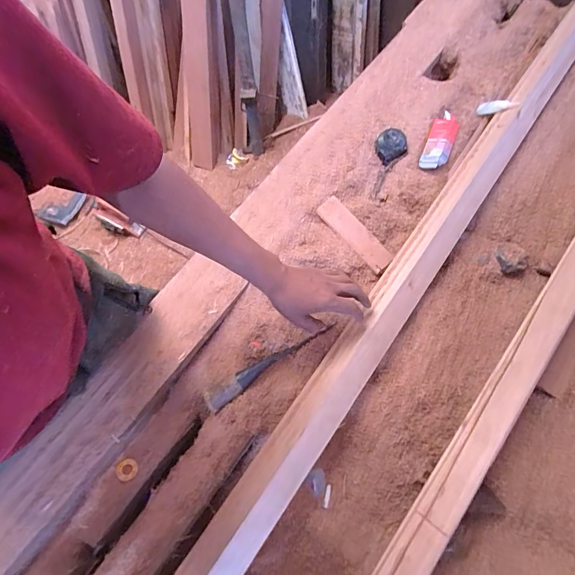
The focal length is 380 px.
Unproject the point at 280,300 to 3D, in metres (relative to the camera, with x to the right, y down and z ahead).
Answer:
(-0.008, 0.017, 0.524)

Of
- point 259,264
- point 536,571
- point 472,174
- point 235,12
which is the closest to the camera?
point 259,264

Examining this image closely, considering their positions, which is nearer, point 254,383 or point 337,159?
point 254,383

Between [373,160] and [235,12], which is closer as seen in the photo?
[373,160]

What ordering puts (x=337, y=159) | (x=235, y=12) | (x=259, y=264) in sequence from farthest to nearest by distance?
(x=235, y=12) → (x=337, y=159) → (x=259, y=264)

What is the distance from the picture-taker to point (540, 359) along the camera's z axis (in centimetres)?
51.6

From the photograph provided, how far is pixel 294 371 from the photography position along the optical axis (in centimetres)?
65.0

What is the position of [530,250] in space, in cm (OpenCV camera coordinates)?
(48.6, -7.5, 71.0)

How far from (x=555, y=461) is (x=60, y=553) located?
2.582 feet

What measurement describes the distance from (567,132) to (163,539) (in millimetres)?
1083

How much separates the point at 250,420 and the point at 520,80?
39.11 inches

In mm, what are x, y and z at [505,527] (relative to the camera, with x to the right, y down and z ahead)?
(340, 371, 583)

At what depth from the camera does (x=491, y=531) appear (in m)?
0.59

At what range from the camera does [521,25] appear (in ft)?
3.41

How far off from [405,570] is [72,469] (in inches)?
19.53

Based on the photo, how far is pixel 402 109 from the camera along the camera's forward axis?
823mm

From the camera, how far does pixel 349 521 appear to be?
634 mm

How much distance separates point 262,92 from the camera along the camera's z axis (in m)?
1.65

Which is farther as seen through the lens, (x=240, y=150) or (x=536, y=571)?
(x=240, y=150)

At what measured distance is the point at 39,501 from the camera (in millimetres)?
609

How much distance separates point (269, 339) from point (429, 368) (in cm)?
27.6

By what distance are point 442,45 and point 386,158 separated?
45.5 cm

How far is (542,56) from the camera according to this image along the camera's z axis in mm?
895
